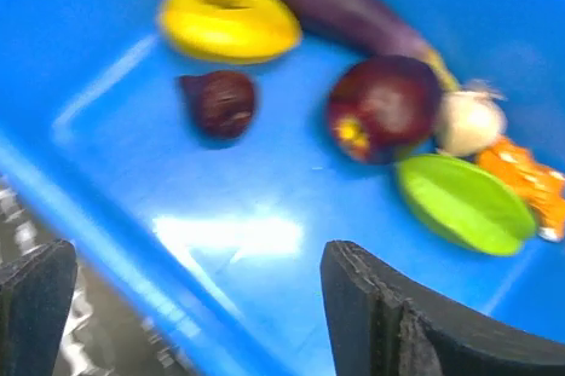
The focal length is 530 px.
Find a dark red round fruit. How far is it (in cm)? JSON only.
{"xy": [386, 93], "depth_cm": 32.5}
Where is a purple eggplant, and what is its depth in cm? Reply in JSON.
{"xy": [340, 12], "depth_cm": 35.5}
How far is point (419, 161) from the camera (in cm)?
33.9
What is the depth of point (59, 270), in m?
0.138
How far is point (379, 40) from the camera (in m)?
0.355
